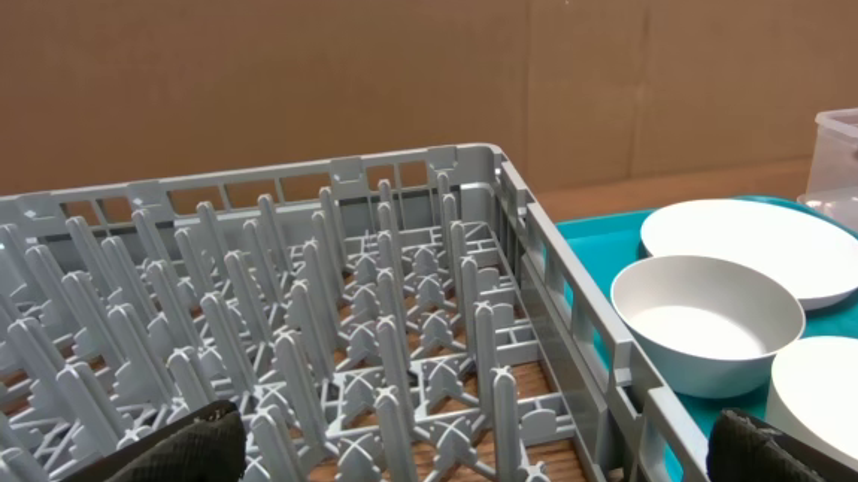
The teal tray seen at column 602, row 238 lies ahead of the gripper tips, along the gripper axis, by 39 centimetres.
The TCP must translate sideways to align with the teal tray, by 13 centimetres right.
